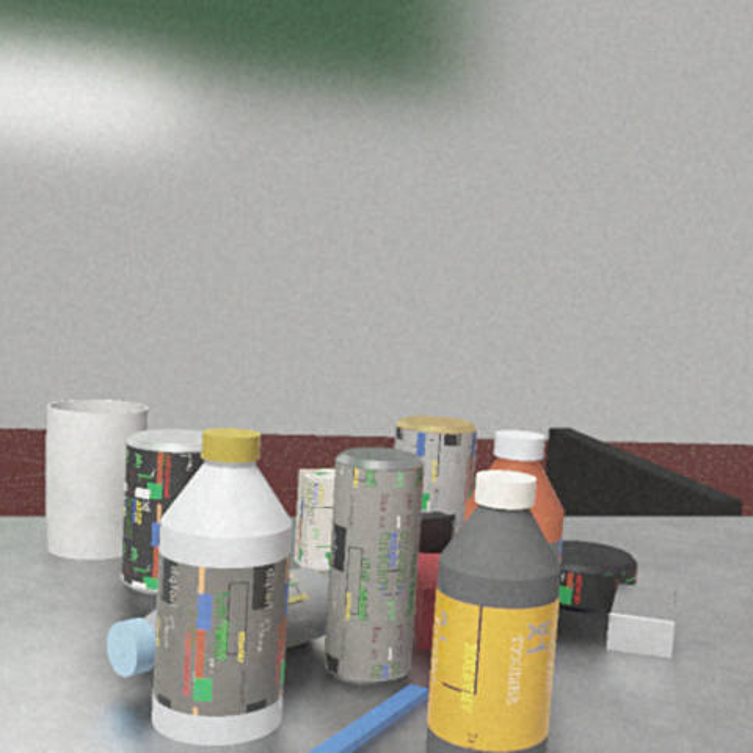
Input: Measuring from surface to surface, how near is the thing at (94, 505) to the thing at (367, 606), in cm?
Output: 26.7
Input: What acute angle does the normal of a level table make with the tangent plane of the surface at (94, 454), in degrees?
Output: 1
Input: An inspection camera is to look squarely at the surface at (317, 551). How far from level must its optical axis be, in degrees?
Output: 0
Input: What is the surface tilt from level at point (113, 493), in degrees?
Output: 88
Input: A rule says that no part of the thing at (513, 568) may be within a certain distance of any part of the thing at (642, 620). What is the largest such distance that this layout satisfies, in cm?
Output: 15.6
